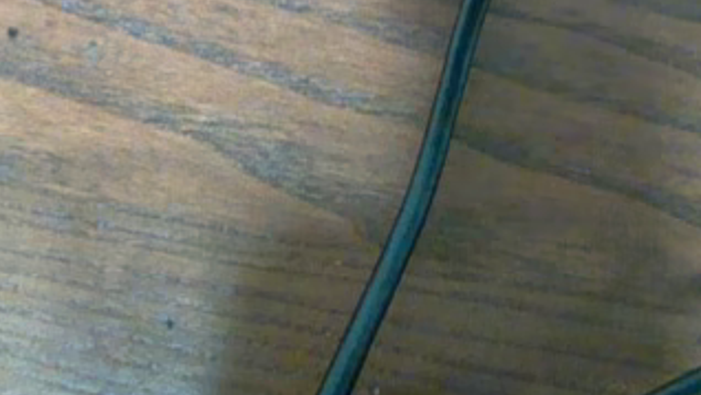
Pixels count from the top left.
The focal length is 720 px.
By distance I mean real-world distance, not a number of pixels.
* **point (236,5) → point (278,305) length:** 5.6 centimetres
* **point (236,5) depth from viewpoint:** 13.5 centimetres
* **depth of point (120,131):** 13.0 centimetres
* **point (278,305) depth:** 12.5 centimetres
* **camera range to point (563,188):** 13.0 centimetres
* **point (170,36) camera depth:** 13.3 centimetres
* **point (221,49) depth from viewpoint:** 13.3 centimetres
